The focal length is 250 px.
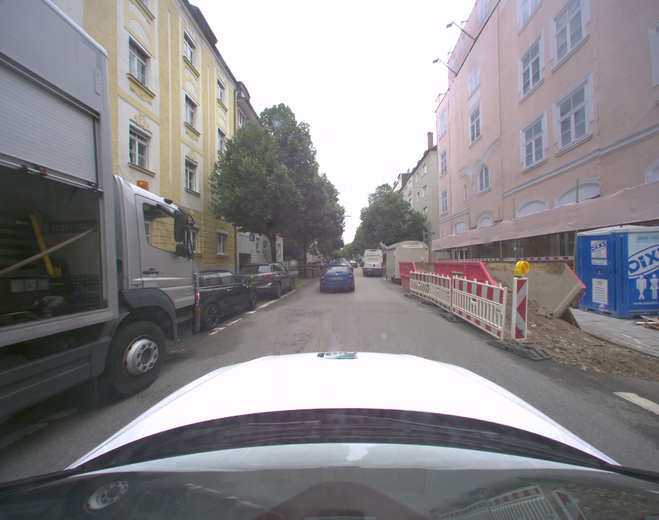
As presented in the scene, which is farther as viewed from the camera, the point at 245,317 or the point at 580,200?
the point at 580,200

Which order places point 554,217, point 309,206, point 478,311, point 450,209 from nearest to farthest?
point 478,311
point 554,217
point 309,206
point 450,209

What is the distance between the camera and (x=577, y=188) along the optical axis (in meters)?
8.42

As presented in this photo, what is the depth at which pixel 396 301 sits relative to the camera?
922 centimetres

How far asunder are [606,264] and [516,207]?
277 inches

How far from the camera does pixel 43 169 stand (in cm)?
204

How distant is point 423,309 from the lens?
7785mm

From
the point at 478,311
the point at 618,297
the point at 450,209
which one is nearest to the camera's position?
the point at 478,311

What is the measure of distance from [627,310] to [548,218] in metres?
4.77

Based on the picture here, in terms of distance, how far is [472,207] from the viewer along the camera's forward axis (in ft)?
55.5

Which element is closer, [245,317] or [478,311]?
[478,311]

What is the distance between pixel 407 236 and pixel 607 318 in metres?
23.9

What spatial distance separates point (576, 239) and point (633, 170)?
2794 mm

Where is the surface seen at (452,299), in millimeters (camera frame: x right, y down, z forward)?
(3138, 1062, 6535)

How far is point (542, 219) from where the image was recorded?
32.9ft

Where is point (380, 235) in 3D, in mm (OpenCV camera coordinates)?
(5380, -2609, 28357)

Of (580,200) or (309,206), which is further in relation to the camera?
(309,206)

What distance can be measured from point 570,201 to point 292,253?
136 feet

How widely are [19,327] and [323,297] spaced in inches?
357

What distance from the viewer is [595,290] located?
265 inches

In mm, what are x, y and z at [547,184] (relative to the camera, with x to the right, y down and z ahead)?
(9170, -3128, 10601)

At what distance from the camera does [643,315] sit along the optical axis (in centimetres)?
579

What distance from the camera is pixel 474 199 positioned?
16598 mm
